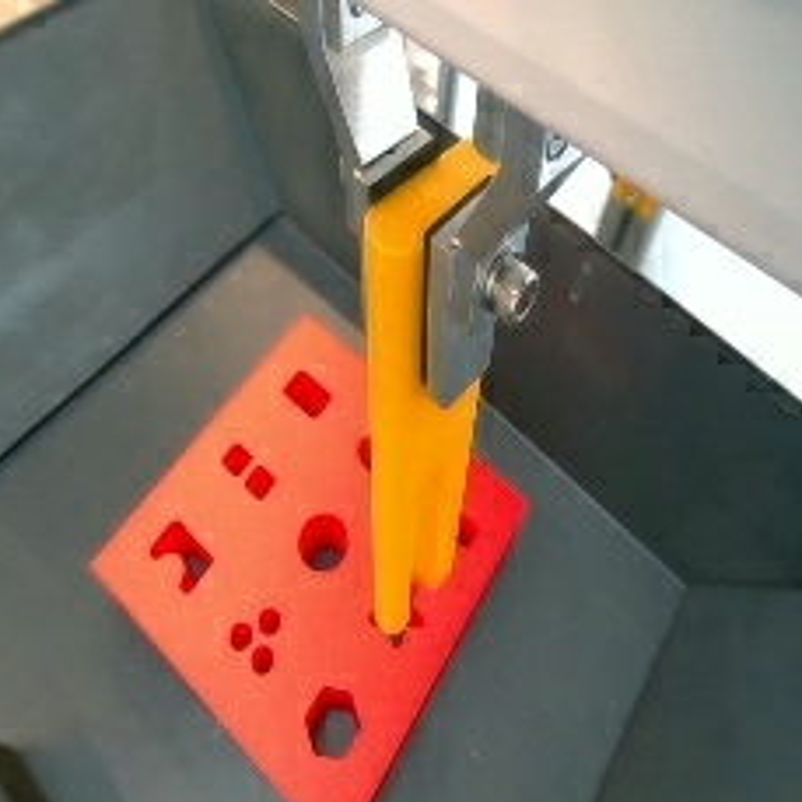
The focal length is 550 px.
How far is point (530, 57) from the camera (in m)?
0.074
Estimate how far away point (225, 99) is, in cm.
56.2
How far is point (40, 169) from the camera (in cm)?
47.2
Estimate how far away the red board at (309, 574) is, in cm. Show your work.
Actual span ~ 22.7 cm
Opposite edges: (179, 462), (434, 681)
Span in the image = sqrt((434 - 179)**2 + (681 - 462)**2) = 336 px
Distance = focal length * actual span / span in the image = 550 * 22.7 / 336 = 37.2 cm
